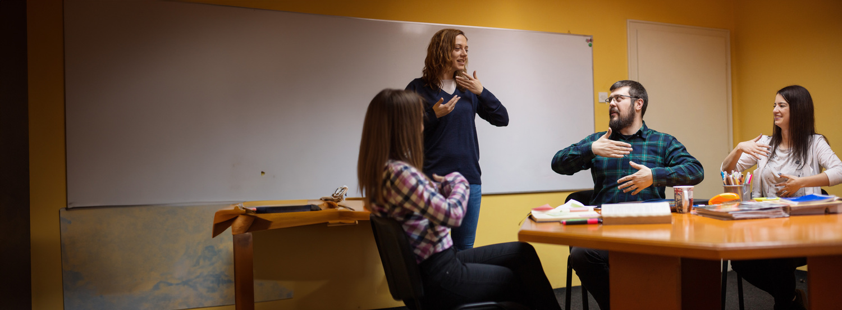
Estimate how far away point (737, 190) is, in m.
1.916
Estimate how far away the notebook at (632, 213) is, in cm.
147.5
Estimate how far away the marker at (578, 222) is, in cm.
149.3
